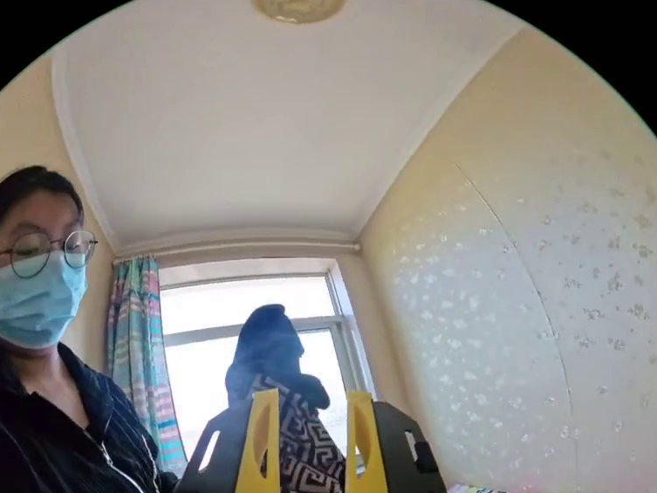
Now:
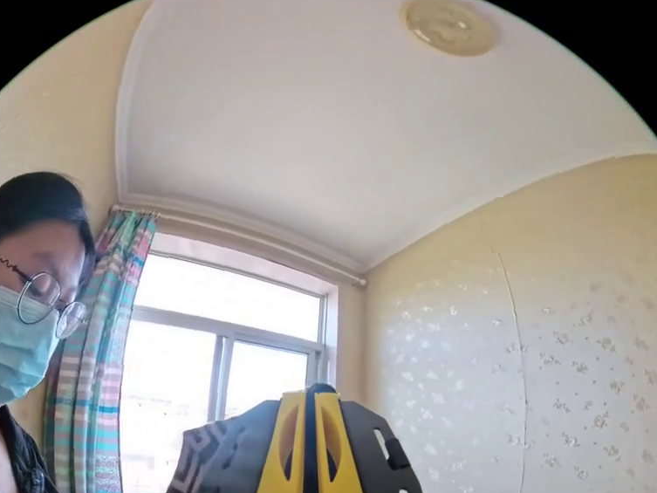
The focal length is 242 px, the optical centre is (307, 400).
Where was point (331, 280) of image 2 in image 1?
[327, 256]
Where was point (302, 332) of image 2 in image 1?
[319, 311]
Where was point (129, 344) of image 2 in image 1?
[169, 365]
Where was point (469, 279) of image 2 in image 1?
[446, 203]
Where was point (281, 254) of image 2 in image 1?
[275, 249]
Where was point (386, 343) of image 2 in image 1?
[397, 293]
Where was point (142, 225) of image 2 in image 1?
[145, 267]
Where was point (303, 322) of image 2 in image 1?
[316, 302]
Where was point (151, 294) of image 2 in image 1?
[175, 322]
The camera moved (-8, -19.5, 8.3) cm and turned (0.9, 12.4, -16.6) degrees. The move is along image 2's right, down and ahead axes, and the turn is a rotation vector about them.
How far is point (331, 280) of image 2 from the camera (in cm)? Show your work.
Same point in image 1: (327, 256)
Lens distortion: too large to triangulate
Depth ≈ 206.5 cm
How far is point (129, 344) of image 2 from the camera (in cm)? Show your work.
Same point in image 1: (169, 365)
Lens distortion: too large to triangulate
Depth ≈ 148.0 cm
